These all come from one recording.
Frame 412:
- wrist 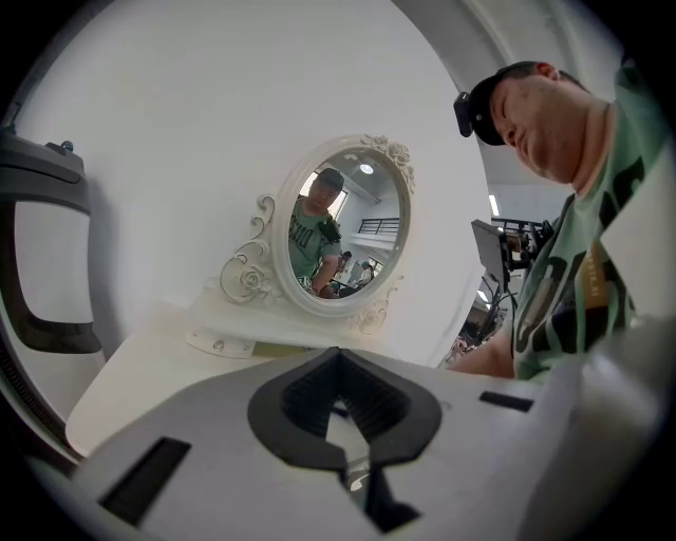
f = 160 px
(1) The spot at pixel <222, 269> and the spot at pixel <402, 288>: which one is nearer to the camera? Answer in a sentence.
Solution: Checking the spot at pixel <222, 269> against the spot at pixel <402, 288>, the one with less depth is the spot at pixel <222, 269>.
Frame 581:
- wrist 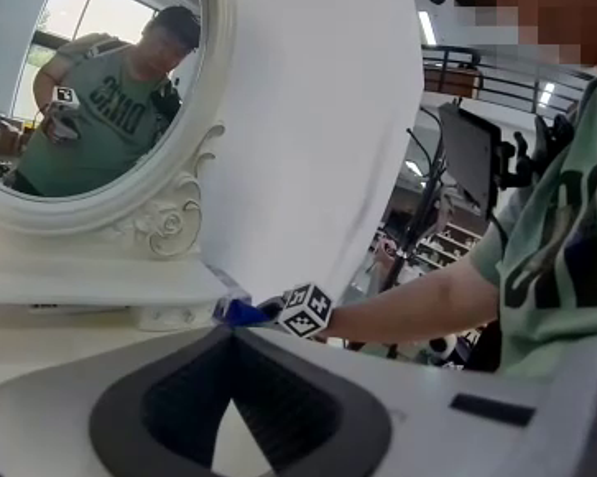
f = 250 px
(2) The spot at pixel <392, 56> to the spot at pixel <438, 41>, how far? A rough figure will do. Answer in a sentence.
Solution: Measured point to point, the spot at pixel <392, 56> and the spot at pixel <438, 41> are 4.72 meters apart.
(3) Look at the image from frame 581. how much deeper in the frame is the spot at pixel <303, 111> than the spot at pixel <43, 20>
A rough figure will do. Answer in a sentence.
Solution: From the viewpoint, the spot at pixel <303, 111> is farther than the spot at pixel <43, 20> by approximately 0.48 meters.
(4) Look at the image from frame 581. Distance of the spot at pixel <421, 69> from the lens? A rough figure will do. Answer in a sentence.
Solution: The distance from the camera to the spot at pixel <421, 69> is 1.38 meters.
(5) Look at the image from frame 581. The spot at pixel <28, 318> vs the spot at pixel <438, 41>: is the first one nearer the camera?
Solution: yes
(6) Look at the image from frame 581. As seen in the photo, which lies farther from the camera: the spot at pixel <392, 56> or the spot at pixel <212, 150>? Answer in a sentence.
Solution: In terms of distance to the camera, between the spot at pixel <392, 56> and the spot at pixel <212, 150> the larger belongs to the spot at pixel <392, 56>.
